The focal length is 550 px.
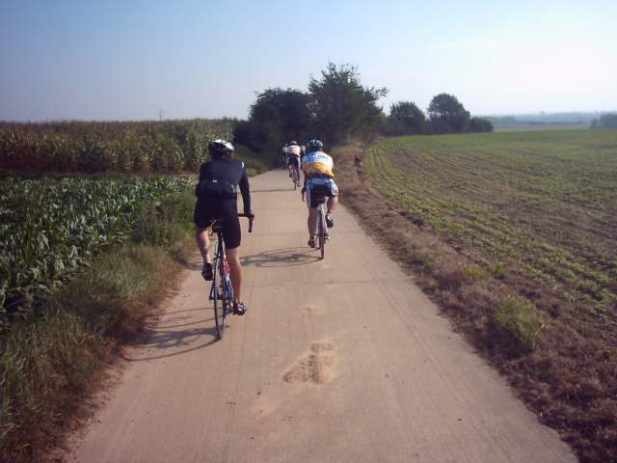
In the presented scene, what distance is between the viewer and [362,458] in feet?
11.5

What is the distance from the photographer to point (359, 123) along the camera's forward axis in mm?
38312

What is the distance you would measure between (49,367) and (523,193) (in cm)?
1576

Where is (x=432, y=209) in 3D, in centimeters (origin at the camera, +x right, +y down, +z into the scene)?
(307, -54, 1366)

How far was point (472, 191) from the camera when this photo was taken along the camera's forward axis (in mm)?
18000

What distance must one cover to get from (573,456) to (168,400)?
287 cm

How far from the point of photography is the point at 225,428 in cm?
386

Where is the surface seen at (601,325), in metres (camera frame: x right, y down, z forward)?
(3.03, 0.97, 5.71)

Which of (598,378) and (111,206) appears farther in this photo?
(111,206)

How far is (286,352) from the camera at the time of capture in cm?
511

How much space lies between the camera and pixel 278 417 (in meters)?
3.99

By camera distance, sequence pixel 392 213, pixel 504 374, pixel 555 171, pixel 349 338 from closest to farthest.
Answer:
pixel 504 374 < pixel 349 338 < pixel 392 213 < pixel 555 171

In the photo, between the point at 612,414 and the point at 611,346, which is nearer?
the point at 612,414

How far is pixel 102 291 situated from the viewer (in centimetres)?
581

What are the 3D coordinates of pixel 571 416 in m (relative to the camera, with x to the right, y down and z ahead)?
(1.82, 1.28, 3.82)

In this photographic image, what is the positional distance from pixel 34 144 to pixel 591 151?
3216 centimetres

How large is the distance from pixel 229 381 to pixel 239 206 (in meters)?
10.2

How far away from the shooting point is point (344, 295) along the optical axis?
677 centimetres

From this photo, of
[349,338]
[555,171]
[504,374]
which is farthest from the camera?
[555,171]

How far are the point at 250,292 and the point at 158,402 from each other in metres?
2.80

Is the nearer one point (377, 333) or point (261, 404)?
point (261, 404)

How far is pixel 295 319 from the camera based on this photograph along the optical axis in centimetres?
596

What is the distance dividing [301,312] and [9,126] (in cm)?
2690
